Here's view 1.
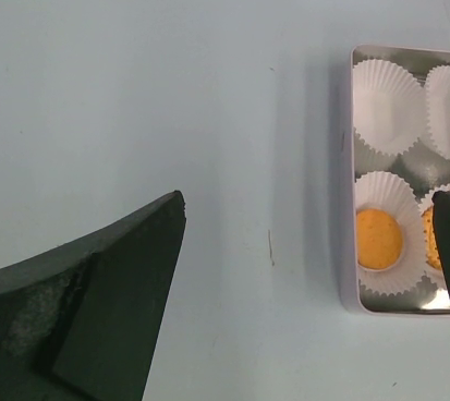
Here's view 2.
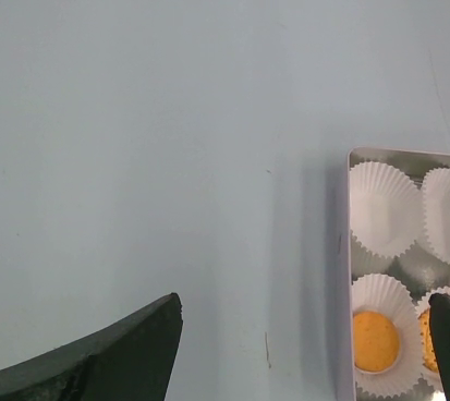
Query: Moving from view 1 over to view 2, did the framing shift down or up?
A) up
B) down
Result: A) up
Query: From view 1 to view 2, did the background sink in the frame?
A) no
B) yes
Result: B) yes
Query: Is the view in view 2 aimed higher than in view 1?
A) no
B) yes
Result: B) yes
